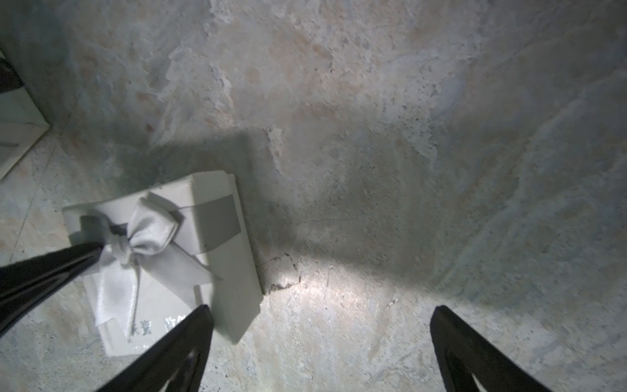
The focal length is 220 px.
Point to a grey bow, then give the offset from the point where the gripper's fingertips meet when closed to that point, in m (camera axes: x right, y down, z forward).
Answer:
(142, 237), offset (-0.077, -0.033, 0.000)

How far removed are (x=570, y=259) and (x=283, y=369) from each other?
16.6 cm

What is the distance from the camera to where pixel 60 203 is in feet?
0.488

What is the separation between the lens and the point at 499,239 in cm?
11.2

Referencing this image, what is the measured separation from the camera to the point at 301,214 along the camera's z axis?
125 millimetres

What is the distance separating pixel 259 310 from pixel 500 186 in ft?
0.463

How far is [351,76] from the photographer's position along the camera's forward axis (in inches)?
4.46

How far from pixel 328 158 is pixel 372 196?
0.030m

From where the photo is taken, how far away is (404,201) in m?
0.116

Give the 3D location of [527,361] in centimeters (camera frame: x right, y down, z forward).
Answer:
(11.1, 8.3, 11.7)

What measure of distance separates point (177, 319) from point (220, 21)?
14.4cm

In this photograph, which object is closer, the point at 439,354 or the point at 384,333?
the point at 439,354

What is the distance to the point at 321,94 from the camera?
0.381ft

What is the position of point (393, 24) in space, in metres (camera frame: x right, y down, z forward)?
(0.037, -0.078, 0.108)

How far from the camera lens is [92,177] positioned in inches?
5.62

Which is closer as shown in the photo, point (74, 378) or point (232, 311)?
point (232, 311)

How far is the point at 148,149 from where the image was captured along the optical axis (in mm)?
135

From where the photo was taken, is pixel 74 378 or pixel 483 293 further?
pixel 74 378
